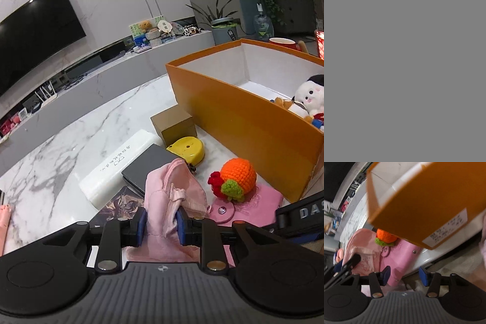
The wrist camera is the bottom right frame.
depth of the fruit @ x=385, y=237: 165 mm
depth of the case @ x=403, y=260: 170 mm
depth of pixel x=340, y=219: 1834 mm
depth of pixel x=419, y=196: 61 mm
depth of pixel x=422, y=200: 64 mm
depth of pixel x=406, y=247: 170 mm
